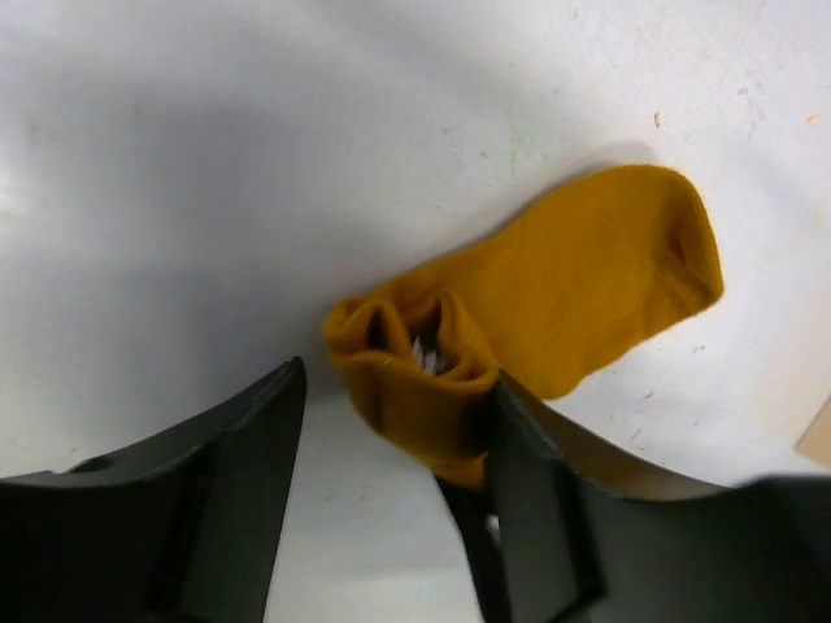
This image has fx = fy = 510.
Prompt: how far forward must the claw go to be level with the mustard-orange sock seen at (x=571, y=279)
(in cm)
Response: 4.7

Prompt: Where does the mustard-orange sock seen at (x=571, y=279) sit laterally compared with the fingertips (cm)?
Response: right by 6.3

